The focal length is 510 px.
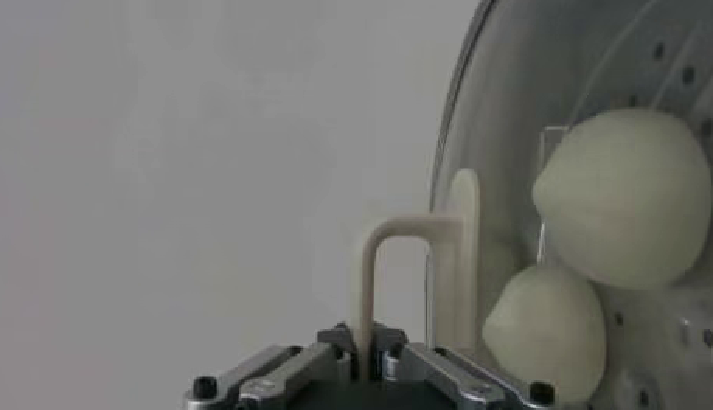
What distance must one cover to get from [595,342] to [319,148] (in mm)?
330

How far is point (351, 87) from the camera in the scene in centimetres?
53.7

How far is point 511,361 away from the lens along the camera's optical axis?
287mm

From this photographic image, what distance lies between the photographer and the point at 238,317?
52.1cm

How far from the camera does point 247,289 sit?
1.716ft

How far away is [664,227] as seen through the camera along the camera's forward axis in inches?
9.61

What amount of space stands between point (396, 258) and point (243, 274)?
160mm

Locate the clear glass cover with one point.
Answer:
(650, 27)

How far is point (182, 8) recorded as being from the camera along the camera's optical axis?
52.4cm

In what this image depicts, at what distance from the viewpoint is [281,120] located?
53.1cm

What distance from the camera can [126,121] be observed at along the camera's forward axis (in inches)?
20.27

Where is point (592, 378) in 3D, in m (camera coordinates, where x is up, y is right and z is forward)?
(-0.095, 0.129, 0.282)

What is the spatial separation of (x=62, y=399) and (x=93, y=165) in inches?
9.40

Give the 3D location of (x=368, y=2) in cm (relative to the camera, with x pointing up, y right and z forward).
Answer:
(21.3, 1.3, 54.3)

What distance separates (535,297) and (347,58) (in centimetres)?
34.3
